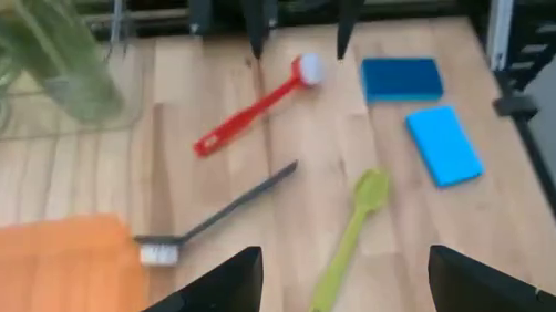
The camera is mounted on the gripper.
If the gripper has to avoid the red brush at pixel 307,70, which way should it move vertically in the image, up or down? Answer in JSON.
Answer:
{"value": "down"}
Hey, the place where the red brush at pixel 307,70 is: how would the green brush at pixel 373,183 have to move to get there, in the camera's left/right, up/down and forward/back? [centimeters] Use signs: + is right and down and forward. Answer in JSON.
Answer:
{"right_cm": -7.5, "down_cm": -14.9, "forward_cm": 6.3}
